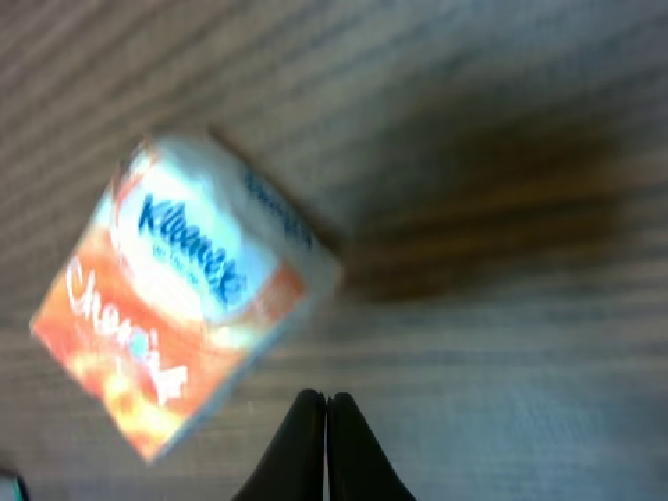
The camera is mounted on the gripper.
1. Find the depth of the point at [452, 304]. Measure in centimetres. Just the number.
11.1
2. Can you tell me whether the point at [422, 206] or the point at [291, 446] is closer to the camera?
point at [291, 446]
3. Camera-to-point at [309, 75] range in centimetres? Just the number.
10.6
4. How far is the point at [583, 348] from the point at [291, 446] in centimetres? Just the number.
7.4
